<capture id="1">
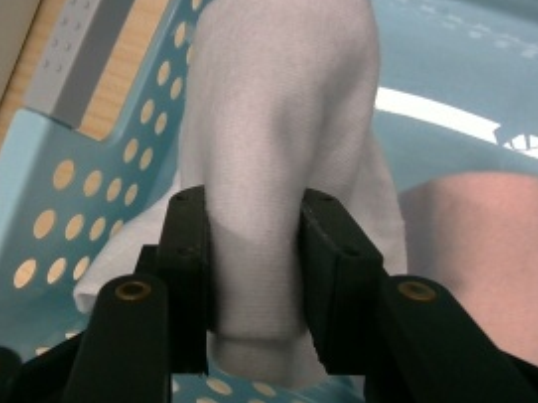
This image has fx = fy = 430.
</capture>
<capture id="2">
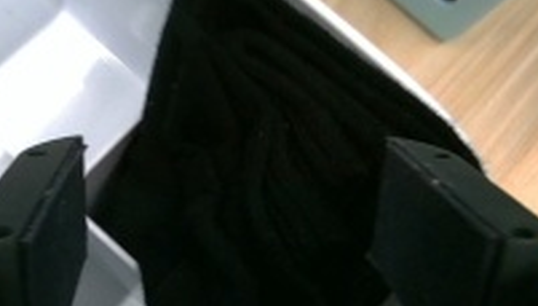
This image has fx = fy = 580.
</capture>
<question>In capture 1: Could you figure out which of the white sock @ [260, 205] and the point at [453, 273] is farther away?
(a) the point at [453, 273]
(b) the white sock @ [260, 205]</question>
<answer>a</answer>
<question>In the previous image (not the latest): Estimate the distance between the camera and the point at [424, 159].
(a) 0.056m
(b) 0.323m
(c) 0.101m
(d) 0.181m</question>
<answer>d</answer>
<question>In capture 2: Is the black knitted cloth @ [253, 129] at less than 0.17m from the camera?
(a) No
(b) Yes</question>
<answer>b</answer>
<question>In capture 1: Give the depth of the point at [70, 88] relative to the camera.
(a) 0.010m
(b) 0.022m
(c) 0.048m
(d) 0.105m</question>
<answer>d</answer>
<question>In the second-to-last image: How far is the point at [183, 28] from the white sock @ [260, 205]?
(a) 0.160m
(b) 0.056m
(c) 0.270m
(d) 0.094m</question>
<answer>d</answer>
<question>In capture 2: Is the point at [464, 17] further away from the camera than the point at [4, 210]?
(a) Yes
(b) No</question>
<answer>a</answer>
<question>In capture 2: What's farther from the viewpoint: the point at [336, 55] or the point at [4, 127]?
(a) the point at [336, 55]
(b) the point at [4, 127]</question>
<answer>b</answer>
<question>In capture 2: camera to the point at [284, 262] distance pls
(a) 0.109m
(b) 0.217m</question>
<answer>a</answer>
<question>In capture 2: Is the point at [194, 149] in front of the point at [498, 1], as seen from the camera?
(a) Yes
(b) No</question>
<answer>a</answer>
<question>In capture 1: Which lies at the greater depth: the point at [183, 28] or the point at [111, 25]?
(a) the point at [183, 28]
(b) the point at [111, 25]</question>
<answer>a</answer>
